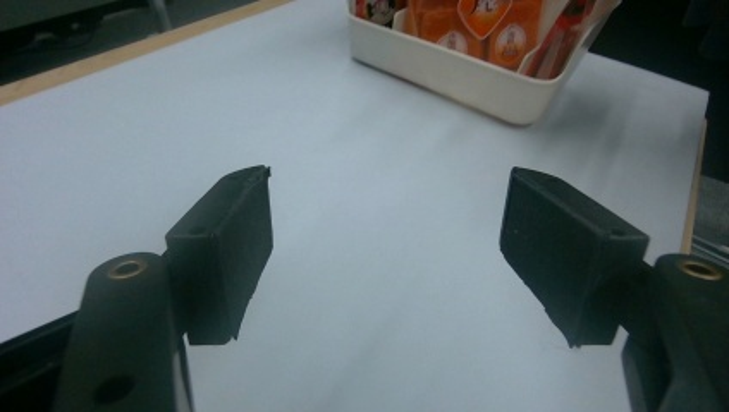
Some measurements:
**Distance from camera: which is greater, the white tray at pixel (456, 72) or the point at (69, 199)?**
white tray at pixel (456, 72)

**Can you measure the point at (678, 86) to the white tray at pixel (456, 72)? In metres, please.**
0.297

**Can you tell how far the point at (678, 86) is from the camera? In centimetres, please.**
43.3

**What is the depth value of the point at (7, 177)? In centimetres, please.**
26.6

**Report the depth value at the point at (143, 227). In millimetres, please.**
244

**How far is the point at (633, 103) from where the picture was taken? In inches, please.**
15.7

